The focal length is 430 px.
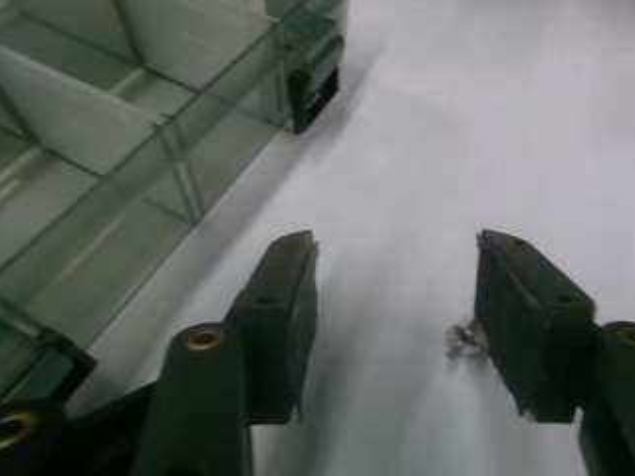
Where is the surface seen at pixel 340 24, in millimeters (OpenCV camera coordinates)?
(8, -77, 154)

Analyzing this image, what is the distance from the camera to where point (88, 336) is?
0.359 feet

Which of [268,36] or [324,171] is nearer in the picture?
[268,36]

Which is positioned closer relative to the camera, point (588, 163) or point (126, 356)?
point (126, 356)

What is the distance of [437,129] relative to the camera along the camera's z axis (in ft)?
0.525

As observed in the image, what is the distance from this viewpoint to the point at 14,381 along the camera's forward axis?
8.4cm

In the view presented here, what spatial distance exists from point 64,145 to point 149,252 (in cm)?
5.1

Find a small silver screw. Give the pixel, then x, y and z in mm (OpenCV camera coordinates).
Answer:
[463, 338], at (40, 28, 115)

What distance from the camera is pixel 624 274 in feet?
0.420

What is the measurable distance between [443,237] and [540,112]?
79 millimetres

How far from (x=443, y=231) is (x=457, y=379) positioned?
0.154 ft

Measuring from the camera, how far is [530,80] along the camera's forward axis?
17.8 centimetres

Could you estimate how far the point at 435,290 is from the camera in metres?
0.124

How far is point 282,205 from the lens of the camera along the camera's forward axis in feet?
0.458

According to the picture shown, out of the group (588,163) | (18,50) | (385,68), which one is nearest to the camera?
(18,50)

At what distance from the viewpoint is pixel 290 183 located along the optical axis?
0.144 meters

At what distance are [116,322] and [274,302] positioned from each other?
65 mm

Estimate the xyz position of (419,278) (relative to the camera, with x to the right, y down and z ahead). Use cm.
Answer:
(3.1, 1.2, 12.6)
